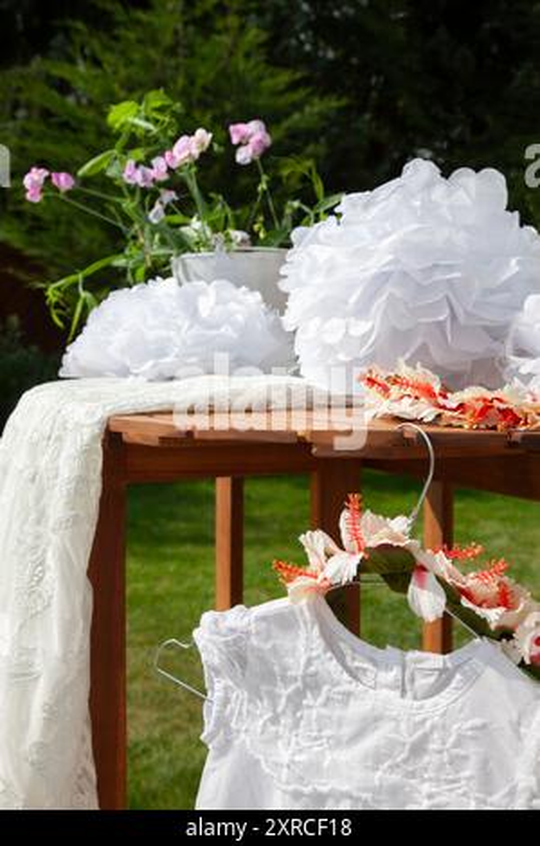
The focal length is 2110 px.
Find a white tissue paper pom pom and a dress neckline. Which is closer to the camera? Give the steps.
White tissue paper pom pom: pixel (179, 332), depth ≈ 264.4 cm
Dress neckline: pixel (393, 663), depth ≈ 191.3 cm
Depths: 191.3 < 264.4
Answer: dress neckline
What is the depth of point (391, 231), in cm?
236.2
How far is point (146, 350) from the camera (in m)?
2.65
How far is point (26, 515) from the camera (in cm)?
251.8
